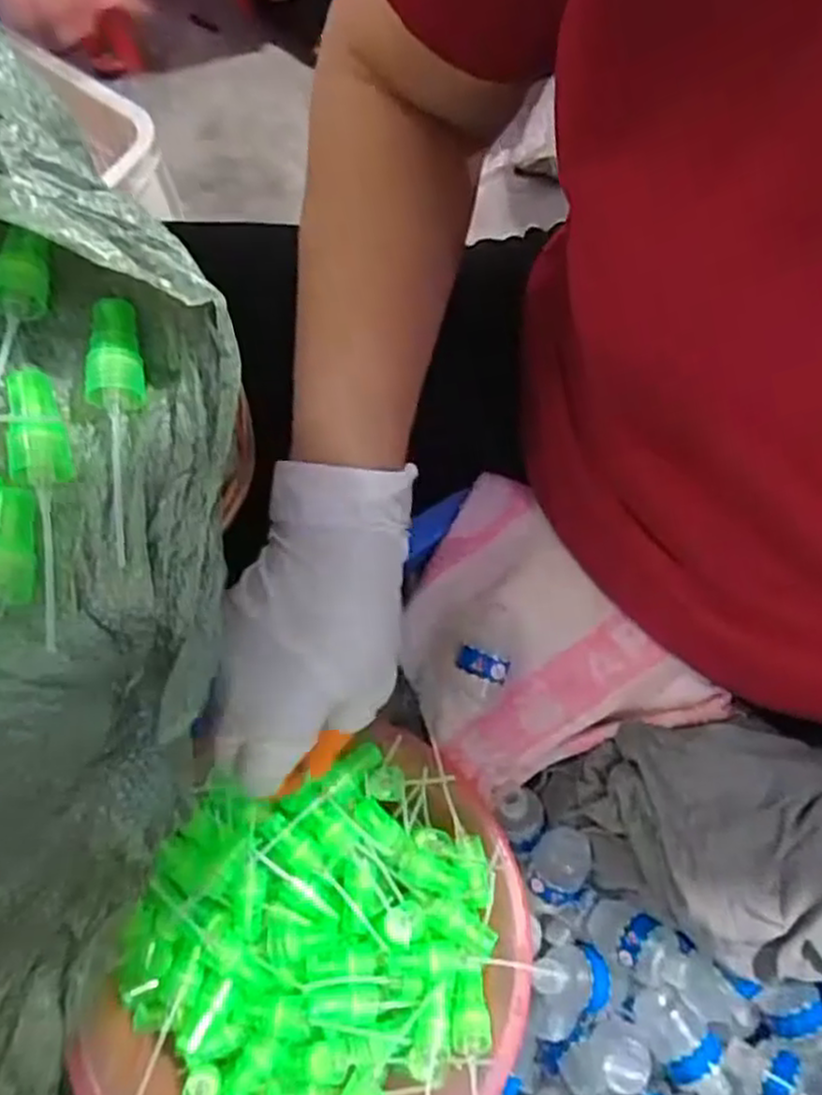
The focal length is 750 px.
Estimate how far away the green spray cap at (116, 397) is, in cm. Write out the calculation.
Opposite edges: (120, 298), (120, 568)
Physical size ≈ 9.0 cm
Size in the image = 568 - 298 = 270 px
Depth = focal length * physical size / size in the image = 750 * 9.0 / 270 = 25.0 cm
